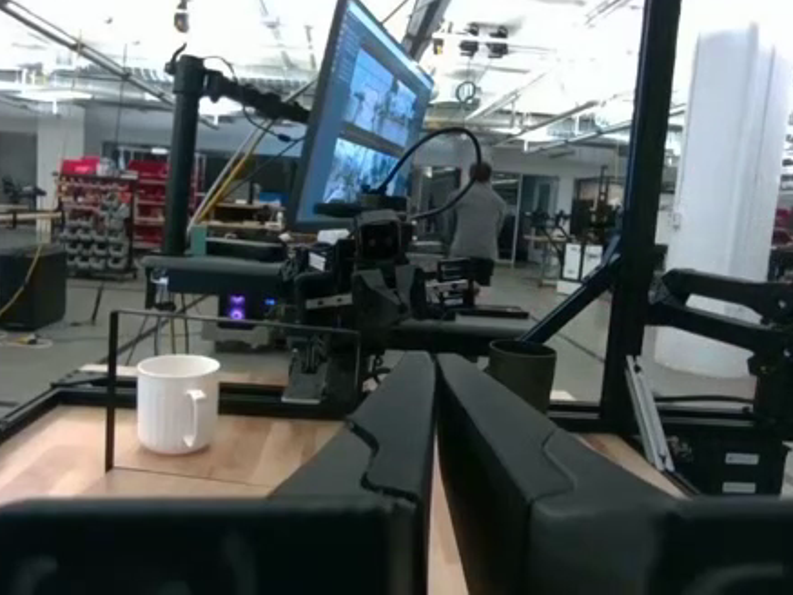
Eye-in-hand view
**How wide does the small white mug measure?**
The width across the small white mug works out to 8.2 cm.

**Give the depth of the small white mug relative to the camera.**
The estimated depth of the small white mug from the camera is 60.8 cm.

